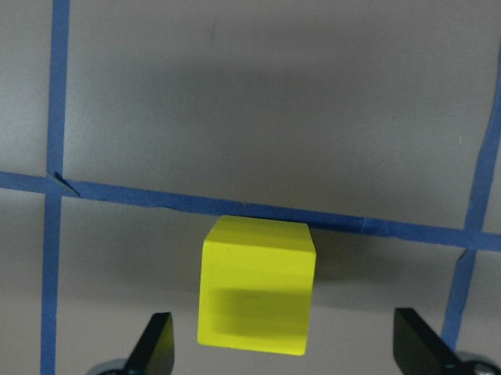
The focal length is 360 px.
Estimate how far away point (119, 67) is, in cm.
20.2
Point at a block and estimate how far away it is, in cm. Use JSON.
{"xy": [258, 261], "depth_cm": 15.9}
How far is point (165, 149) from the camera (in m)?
0.206
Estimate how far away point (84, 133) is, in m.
0.208
